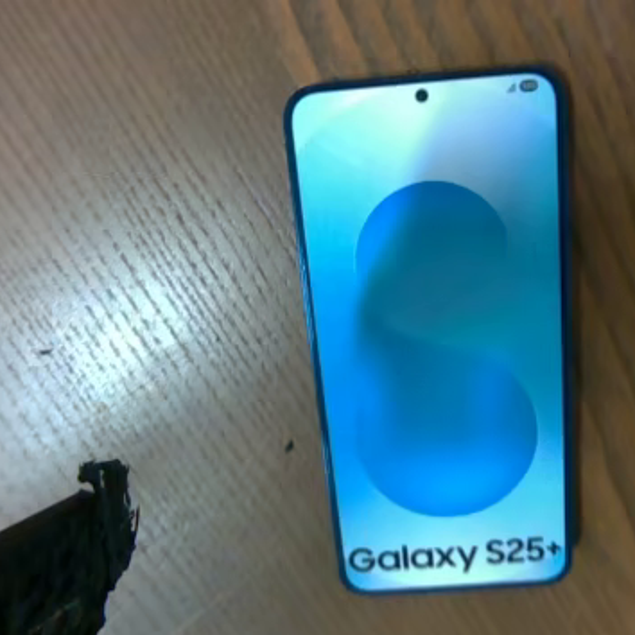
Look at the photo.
Edge to edge, how wide is the phone? Answer in metres. 0.08 m
Distance of the phone from the lens? Answer in metres. 0.16 m
The phone length? Answer in metres. 0.16 m
